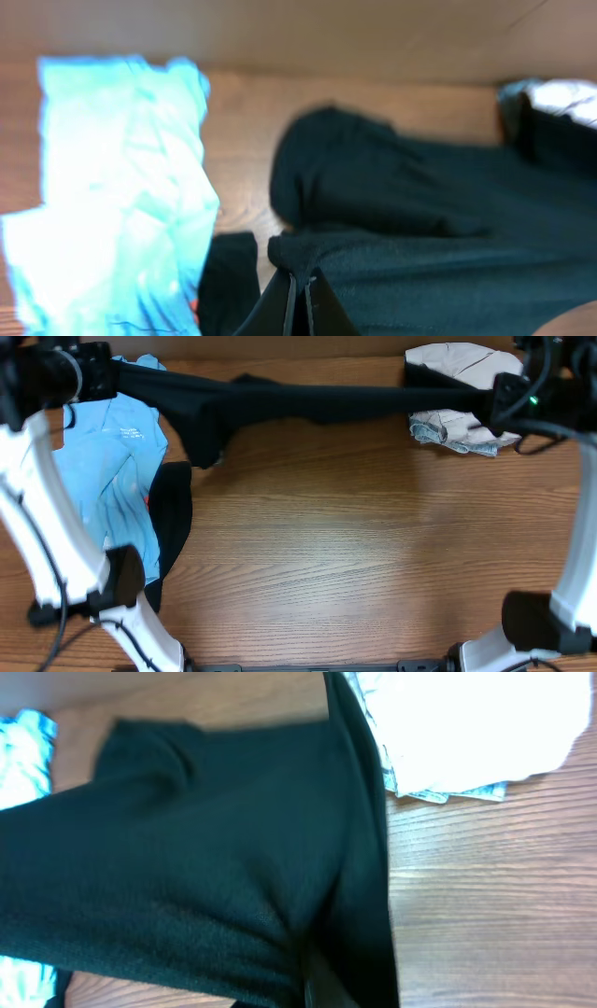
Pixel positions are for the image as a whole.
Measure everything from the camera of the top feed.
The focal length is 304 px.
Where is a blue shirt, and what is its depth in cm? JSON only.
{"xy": [111, 187], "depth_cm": 42.8}
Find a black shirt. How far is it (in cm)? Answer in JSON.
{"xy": [421, 215], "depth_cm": 45.1}
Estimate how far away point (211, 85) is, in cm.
54.3
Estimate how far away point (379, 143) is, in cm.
52.9
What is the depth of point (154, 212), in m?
0.430
